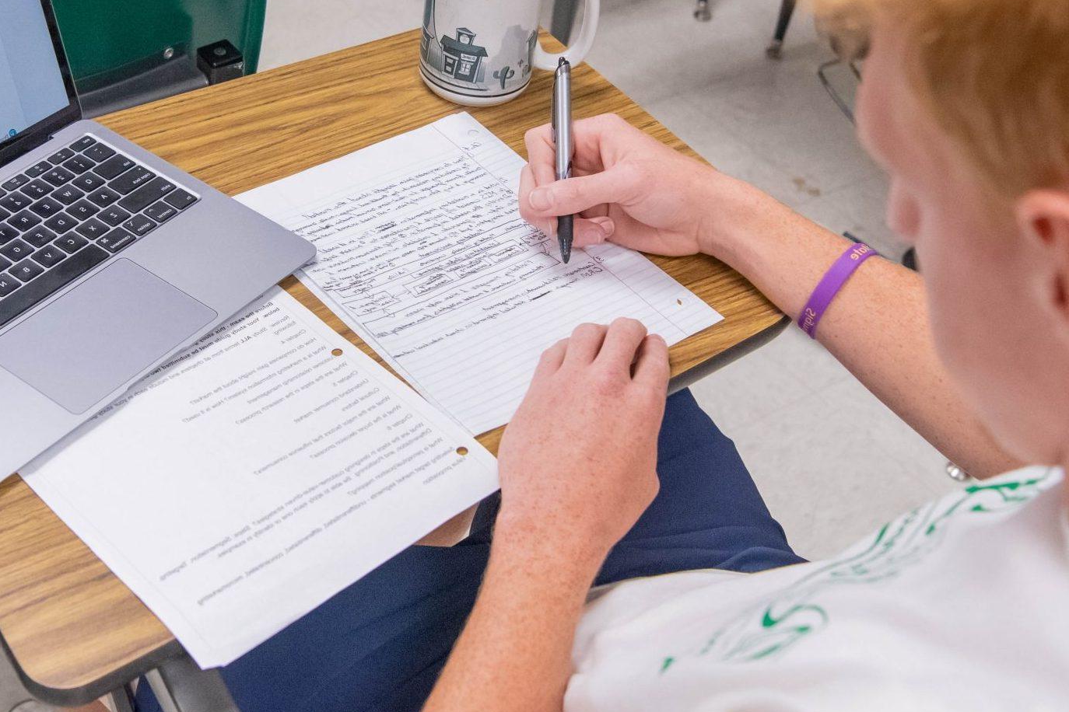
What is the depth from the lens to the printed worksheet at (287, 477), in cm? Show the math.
Opposite edges: (119, 579), (401, 381)
Actual span parallel to the image plane ≈ 20.0 cm
Apparent span = √((401 - 119)² + (579 - 381)²) = 345 px
Focal length ≈ 1180 px
Distance = focal length · actual span / apparent span = 1180 · 20.0 / 345 = 68.4 cm
